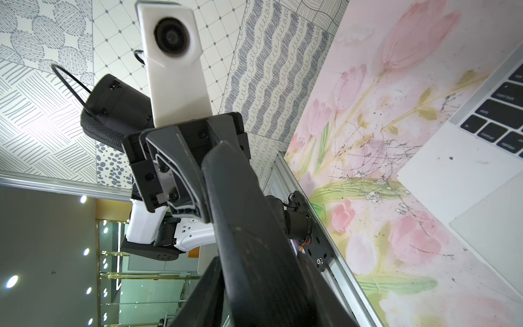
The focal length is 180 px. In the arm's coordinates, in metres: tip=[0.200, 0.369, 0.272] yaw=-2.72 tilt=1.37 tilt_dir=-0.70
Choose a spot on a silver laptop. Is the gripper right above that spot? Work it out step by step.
Silver laptop: pixel (462, 175)
Going straight down, the gripper lands at: (494, 283)
Error right in the picture ≈ 0.031 m, after correcting for the viewing angle (in raw pixels, the point is left of the landing spot)
Error up in the picture ≈ 0.100 m
Picture right, in the arm's axes = (cos(yaw), sin(yaw)) = (cos(-2.72), sin(-2.72)) = (-0.912, -0.409)
Picture up, in the arm's axes = (-sin(yaw), cos(yaw)) = (0.409, -0.912)
Move = error right * picture right + error up * picture up = 0.031 * (-0.912, -0.409) + 0.100 * (0.409, -0.912) = (0.013, -0.104) m
Target = tip + move = (0.200, 0.369) + (0.013, -0.104) = (0.213, 0.265) m
Length of the move = sqrt(0.013^2 + (-0.104)^2) = 0.105 m
Lined up (within 0.02 m)? 0.105 >= 0.02, so no
